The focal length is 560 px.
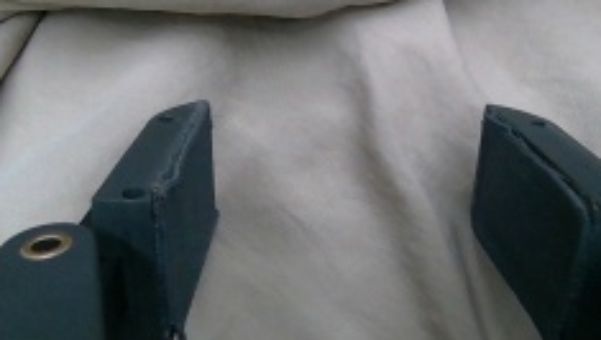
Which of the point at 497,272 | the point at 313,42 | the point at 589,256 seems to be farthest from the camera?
the point at 313,42

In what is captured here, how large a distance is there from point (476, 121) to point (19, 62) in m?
0.097

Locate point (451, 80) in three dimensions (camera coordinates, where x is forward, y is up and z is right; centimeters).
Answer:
(10.6, 1.7, 2.9)

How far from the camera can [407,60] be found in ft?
0.356

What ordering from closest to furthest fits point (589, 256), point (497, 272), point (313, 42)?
point (589, 256) < point (497, 272) < point (313, 42)

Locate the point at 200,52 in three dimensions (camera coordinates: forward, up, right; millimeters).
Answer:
(114, 24, -21)

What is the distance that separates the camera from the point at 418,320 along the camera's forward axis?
96 mm

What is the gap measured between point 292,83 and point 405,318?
0.164 ft

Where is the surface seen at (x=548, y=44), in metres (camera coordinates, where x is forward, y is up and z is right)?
(0.113, 0.026, 0.051)

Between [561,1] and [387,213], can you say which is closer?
[387,213]

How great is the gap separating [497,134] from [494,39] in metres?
0.039

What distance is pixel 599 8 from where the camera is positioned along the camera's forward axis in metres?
0.119

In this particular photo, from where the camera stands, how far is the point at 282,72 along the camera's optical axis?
115mm

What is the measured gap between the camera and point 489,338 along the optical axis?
9.1cm

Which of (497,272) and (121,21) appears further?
(121,21)

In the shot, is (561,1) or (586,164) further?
(561,1)

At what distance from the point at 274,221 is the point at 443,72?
43mm

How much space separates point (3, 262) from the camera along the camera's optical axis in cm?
6.2

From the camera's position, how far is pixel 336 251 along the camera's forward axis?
10.0 cm

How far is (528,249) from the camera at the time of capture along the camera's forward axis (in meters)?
0.080

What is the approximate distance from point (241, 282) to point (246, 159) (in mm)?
22

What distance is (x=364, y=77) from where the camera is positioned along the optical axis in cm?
10.8

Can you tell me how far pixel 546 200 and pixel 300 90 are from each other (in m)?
0.053
